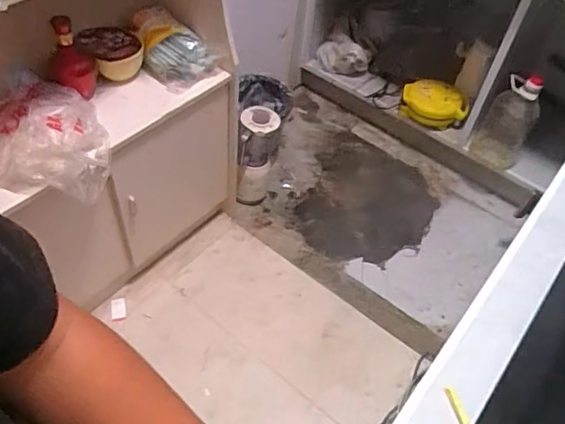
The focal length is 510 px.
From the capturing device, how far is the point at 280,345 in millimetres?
1480

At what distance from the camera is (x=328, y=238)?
174.5 centimetres

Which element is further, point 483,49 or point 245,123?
point 483,49

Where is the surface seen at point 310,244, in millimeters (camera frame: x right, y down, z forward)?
(93, 111, 1737)

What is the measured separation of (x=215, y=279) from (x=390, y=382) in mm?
604

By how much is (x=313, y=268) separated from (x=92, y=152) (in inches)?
33.13

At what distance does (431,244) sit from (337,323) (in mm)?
463

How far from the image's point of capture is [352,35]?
2240 mm

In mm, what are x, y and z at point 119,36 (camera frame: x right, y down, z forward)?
(-406, -438, 1257)

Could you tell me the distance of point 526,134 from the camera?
172.5 cm

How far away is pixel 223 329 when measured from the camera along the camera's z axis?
149.7 centimetres

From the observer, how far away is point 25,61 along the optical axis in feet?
3.871

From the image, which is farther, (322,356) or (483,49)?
(483,49)

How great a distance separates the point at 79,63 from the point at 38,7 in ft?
0.481

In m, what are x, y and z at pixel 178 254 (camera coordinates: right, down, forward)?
(-0.339, 0.137, 1.648)

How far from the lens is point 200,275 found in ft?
5.340

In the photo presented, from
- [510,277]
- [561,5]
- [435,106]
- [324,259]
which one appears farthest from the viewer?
[435,106]

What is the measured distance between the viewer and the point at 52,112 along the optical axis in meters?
1.135

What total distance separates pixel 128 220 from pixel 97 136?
311mm

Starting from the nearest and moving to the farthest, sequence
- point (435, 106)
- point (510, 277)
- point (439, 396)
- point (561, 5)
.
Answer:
point (439, 396) < point (510, 277) < point (561, 5) < point (435, 106)

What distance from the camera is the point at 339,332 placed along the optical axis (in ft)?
4.988

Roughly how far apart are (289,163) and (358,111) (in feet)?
1.247

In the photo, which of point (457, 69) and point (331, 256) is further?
point (457, 69)
